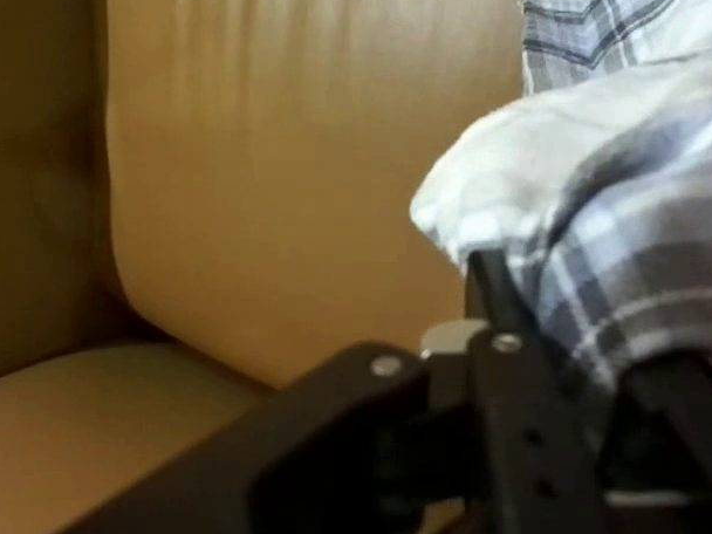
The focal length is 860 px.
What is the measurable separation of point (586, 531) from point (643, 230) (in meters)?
0.058

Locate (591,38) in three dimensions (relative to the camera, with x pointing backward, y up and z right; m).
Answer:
(-0.443, 0.120, 0.124)

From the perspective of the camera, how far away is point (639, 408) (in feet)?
0.377

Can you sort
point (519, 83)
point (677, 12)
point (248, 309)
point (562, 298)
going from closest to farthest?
point (562, 298) < point (677, 12) < point (519, 83) < point (248, 309)

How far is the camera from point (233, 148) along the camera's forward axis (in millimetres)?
777

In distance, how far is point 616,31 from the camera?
0.433 meters

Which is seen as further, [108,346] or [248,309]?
[108,346]

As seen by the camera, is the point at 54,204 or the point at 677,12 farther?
the point at 54,204

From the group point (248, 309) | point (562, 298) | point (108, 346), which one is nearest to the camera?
point (562, 298)

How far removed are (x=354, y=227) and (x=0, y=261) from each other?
0.405 meters

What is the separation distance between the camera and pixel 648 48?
422 mm

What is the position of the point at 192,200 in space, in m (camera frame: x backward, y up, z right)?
(-0.826, 0.064, -0.156)

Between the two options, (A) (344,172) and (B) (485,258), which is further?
(A) (344,172)

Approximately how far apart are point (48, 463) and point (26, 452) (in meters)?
0.032

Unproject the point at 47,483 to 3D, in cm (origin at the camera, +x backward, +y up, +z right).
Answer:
(-75.5, -18.5, -26.5)

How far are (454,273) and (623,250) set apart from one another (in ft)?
1.764

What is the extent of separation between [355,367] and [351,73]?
1.921 feet

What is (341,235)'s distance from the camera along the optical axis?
722 mm

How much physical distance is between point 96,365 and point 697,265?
0.877 meters

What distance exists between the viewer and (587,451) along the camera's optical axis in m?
0.097

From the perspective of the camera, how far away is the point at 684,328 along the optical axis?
125 millimetres

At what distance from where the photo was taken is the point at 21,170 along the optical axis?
2.878ft

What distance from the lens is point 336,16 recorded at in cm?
67.8
